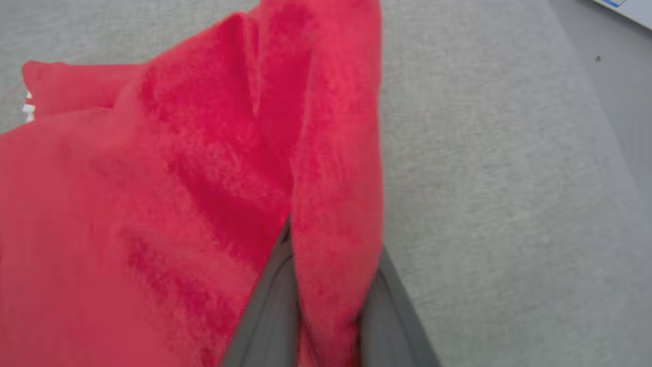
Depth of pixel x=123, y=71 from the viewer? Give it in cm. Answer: 15.5 cm
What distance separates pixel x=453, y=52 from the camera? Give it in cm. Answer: 18.2 cm
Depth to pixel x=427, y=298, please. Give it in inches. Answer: 5.8 in
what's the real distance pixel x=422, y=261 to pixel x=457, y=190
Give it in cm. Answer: 4.4 cm
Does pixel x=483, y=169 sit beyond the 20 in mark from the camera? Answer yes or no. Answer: no
